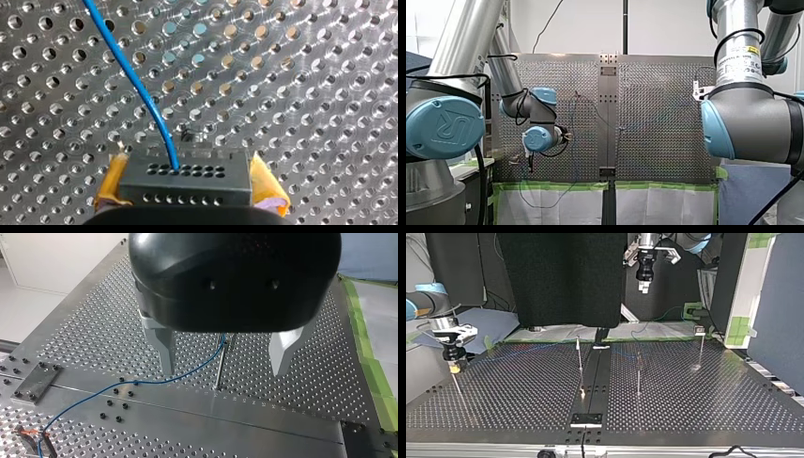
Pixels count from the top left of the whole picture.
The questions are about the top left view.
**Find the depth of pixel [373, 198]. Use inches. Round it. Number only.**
11

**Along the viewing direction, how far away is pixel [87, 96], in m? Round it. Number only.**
0.25

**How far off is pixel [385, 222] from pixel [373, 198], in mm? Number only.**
28

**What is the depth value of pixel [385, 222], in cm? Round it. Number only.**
30

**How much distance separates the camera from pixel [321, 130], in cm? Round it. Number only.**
27

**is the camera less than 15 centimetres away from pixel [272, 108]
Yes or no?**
No.

